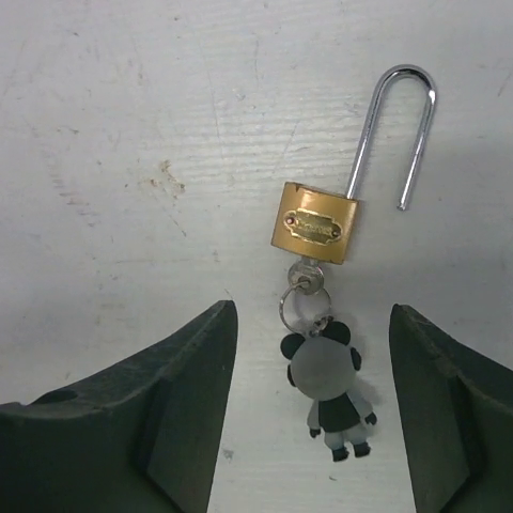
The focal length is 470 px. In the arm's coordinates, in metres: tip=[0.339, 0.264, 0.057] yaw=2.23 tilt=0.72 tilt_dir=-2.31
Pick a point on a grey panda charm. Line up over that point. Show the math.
Grey panda charm: at (326, 362)
Going straight down, the gripper lands at: (330, 282)
Error right in the image ≈ 0.000 m
Error up in the image ≈ -0.031 m
Image right, in the arm's axes = (cos(yaw), sin(yaw)) = (cos(2.23), sin(2.23)) = (-0.612, 0.790)
Image up, in the arm's axes = (-sin(yaw), cos(yaw)) = (-0.790, -0.612)
Move = error right · image right + error up · image up = 0.000 · (-0.612, 0.790) + (-0.031) · (-0.790, -0.612) = (0.024, 0.019) m
New position = tip + move = (0.339, 0.264) + (0.024, 0.019) = (0.363, 0.283) m
Distance to move = √(0.024² + 0.019²) = 0.031 m
Lined up before moving (within 0.02 m)? 0.031 ≥ 0.02, so no
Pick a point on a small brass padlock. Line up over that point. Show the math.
Small brass padlock: at (316, 213)
Going straight down, the gripper lands at: (330, 282)
Error right in the image ≈ -0.004 m
Error up in the image ≈ 0.029 m
Image right, in the arm's axes = (cos(yaw), sin(yaw)) = (cos(2.23), sin(2.23)) = (-0.612, 0.790)
Image up, in the arm's axes = (-sin(yaw), cos(yaw)) = (-0.790, -0.612)
Move = error right · image right + error up · image up = -0.004 · (-0.612, 0.790) + 0.029 · (-0.790, -0.612) = (-0.020, -0.021) m
New position = tip + move = (0.339, 0.264) + (-0.020, -0.021) = (0.319, 0.243) m
Distance to move = √((-0.020)² + (-0.021)²) = 0.029 m
Lined up before moving (within 0.02 m)? 0.029 ≥ 0.02, so no
